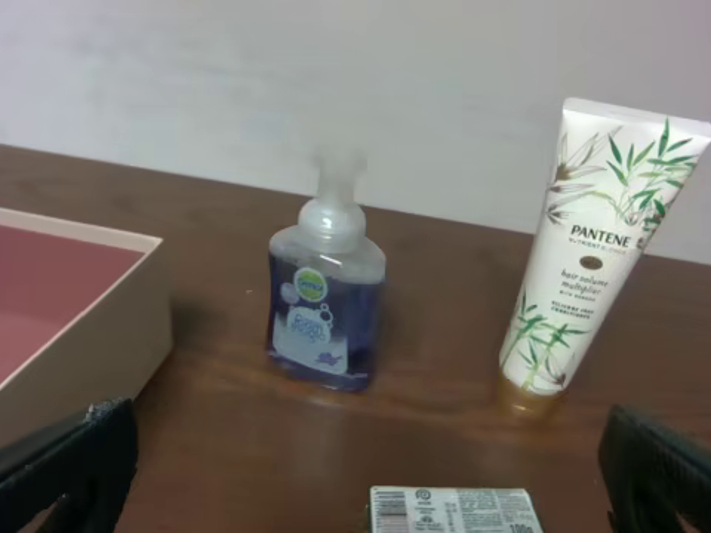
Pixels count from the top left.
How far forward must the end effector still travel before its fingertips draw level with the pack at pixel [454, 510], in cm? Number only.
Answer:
9.7
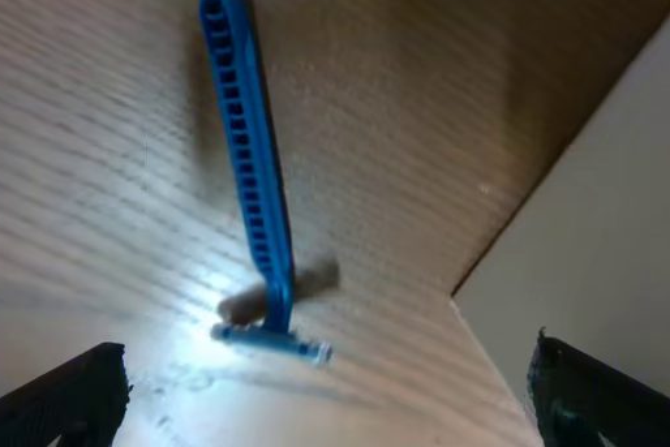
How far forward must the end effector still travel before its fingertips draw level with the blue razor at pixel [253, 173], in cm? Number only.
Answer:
4.9
